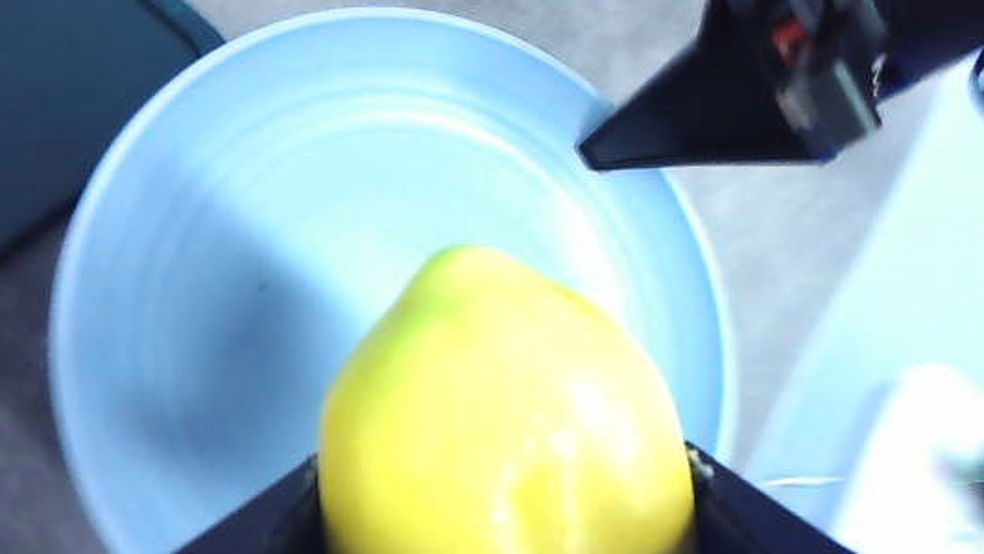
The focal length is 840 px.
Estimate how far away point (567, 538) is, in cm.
10.1
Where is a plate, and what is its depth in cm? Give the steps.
Position in the image: (270, 200)
Endpoints: (51, 327), (681, 200)
Apparent span = √((681 - 51)² + (327 - 200)²) = 643 px
Actual span ≈ 19.9 cm
Depth = focal length × actual span / apparent span = 840 × 19.9 / 643 = 26.0 cm
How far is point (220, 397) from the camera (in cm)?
25.9
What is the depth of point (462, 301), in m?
0.12
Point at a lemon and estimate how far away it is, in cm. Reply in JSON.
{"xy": [504, 479], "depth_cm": 10.1}
